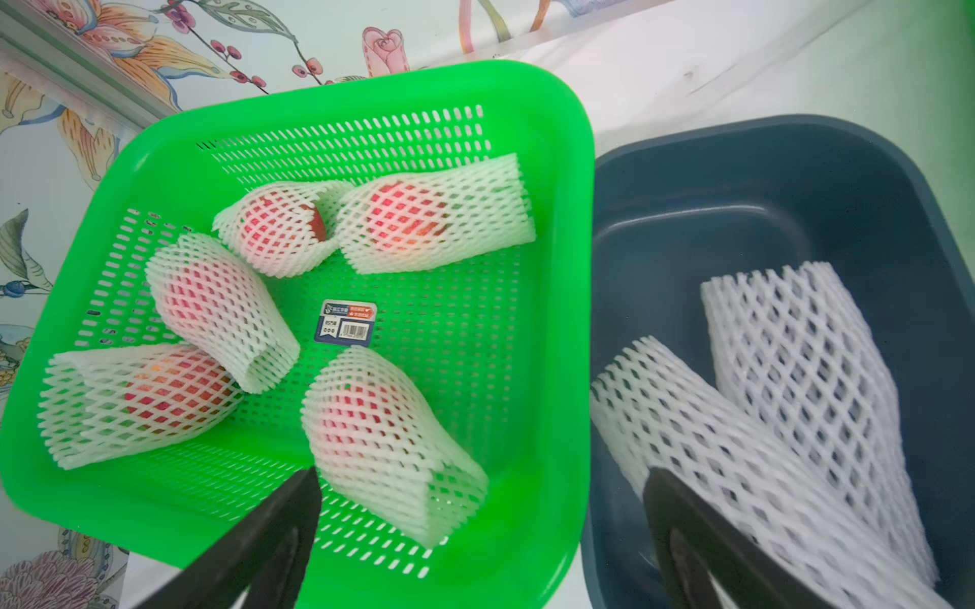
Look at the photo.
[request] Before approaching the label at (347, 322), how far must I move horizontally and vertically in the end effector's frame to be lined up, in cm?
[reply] left: 11.2 cm and down: 5.7 cm
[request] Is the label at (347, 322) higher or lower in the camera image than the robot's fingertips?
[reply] higher
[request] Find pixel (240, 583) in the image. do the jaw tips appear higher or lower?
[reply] higher
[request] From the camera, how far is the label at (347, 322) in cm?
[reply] 28.0 cm
